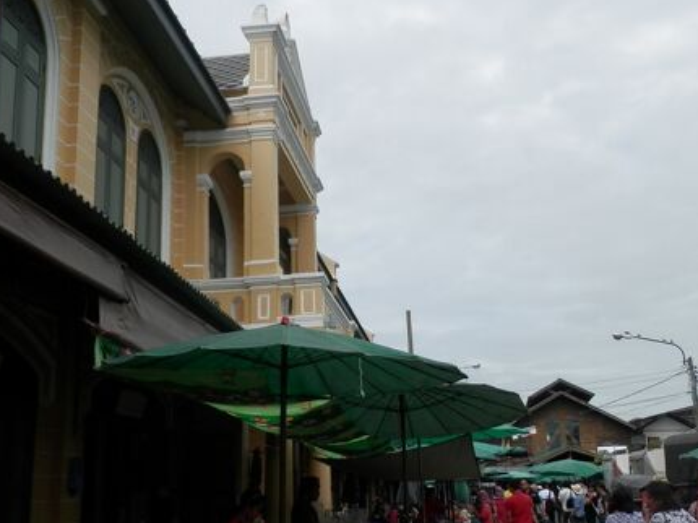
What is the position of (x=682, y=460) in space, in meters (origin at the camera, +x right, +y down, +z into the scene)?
(9.06, 5.40, 20.30)

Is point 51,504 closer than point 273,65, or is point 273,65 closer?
point 51,504

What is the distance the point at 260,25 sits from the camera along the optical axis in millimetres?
14434

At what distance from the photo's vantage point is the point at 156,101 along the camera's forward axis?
41.0 feet

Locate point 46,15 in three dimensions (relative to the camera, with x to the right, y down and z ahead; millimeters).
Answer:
(-3662, -2962, 9417)

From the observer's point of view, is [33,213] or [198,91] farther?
[198,91]

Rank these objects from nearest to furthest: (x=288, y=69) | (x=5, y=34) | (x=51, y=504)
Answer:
(x=51, y=504), (x=5, y=34), (x=288, y=69)

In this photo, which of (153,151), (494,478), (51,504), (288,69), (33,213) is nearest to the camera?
(33,213)

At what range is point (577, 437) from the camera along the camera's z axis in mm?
51428

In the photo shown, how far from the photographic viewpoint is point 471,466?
12.7 meters

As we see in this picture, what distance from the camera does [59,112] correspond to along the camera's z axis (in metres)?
9.41

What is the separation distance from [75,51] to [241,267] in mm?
6335

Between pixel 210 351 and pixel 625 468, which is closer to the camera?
pixel 210 351

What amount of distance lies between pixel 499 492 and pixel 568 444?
21.5 metres

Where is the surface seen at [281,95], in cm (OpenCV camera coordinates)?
(-129, -317, 1476)

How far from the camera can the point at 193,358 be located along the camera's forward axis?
4.69 meters

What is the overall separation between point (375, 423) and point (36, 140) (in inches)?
202

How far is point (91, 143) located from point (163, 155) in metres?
3.08

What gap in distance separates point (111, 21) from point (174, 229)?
346 cm

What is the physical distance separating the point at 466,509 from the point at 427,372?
17.6 metres

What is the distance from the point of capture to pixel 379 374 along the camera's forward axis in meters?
5.00

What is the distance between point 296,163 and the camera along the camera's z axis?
50.9 feet

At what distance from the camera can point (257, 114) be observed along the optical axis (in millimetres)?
13822
